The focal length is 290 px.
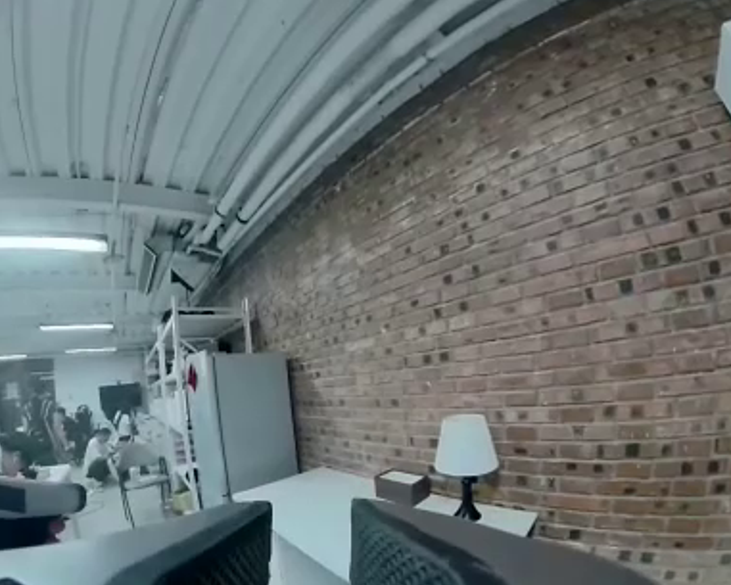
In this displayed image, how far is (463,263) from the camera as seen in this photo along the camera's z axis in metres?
1.128

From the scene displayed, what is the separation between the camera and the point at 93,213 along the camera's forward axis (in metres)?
1.911

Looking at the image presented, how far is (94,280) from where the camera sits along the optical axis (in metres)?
2.744

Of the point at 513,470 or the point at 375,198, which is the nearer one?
the point at 513,470

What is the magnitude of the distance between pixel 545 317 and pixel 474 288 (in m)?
0.273

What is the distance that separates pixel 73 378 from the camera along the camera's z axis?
266.6cm

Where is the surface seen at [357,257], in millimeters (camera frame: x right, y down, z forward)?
(-38, -178, 1520)

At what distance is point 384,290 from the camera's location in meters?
1.377

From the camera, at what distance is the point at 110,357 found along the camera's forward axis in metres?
3.111

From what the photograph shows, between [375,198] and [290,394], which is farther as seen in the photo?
[290,394]

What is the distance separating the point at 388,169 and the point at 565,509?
61.44 inches

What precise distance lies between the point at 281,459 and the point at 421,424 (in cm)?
94.4

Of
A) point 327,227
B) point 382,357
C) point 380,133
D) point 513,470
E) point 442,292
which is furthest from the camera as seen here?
point 327,227

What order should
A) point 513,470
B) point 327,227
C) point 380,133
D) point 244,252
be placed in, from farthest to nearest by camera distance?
point 244,252, point 327,227, point 380,133, point 513,470

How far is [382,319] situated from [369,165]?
0.802 meters

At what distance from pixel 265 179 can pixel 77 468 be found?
4285 millimetres

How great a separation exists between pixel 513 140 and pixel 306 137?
96.1 cm

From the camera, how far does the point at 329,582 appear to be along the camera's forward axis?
0.627 meters

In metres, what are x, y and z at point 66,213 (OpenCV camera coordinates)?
(-2.506, -0.849, 1.770)

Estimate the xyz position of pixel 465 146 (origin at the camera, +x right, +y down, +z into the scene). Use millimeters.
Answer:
(408, -595, 1164)

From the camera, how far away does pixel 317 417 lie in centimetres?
160.9

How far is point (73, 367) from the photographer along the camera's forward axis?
2.719 meters
